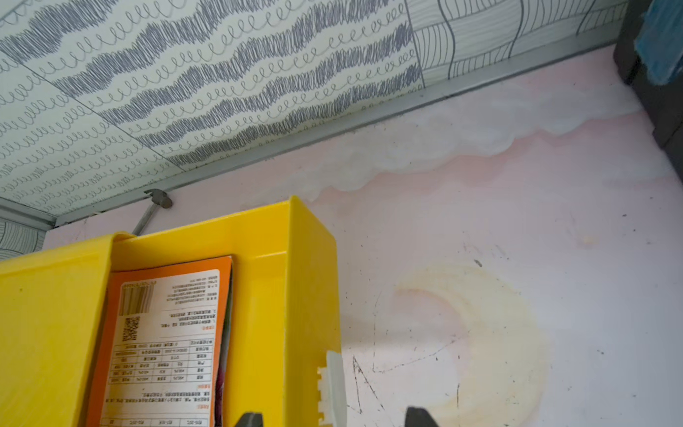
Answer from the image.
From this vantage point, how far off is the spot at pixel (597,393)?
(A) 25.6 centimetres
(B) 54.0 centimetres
A

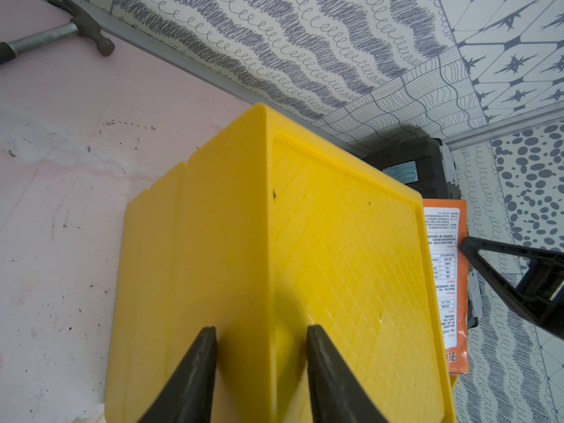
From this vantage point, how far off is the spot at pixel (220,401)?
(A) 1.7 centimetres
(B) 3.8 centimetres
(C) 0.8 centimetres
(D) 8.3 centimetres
D

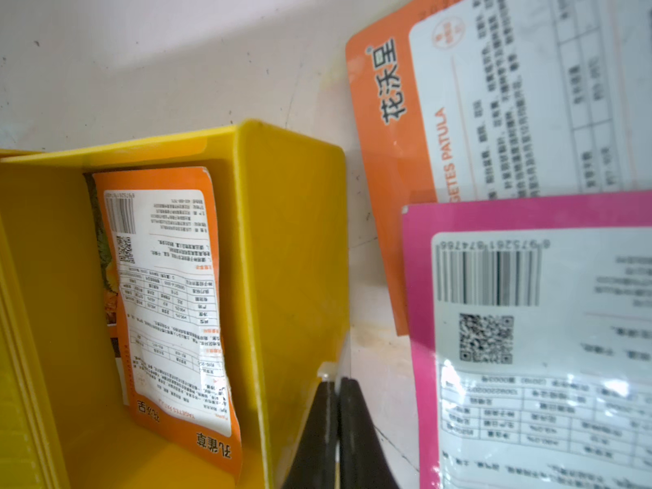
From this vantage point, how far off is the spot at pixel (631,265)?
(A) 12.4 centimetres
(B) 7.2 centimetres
B

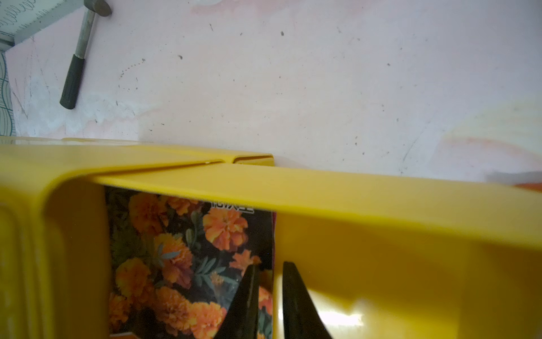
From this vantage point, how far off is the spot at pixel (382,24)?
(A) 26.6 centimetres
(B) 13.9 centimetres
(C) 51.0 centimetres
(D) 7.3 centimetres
B

